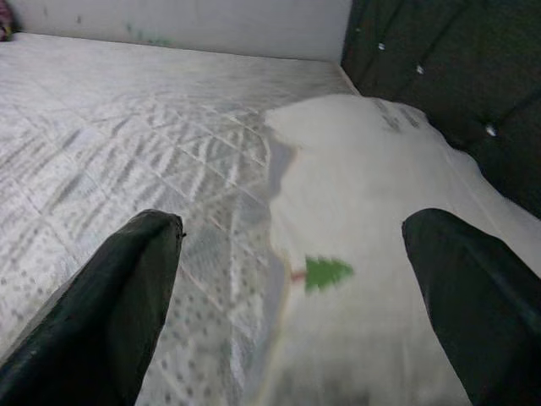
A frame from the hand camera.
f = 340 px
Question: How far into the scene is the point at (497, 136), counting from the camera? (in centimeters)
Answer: Approximately 49.8 cm.

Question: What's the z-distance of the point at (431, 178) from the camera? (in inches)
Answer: I'd say 15.3 in.

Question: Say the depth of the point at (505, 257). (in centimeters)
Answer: It's 7.2 cm away.

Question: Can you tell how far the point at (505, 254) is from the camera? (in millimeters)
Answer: 73 mm, roughly.

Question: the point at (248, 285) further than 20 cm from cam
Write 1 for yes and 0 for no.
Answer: 1

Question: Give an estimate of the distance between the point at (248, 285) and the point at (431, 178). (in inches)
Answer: Close to 10.3 in.

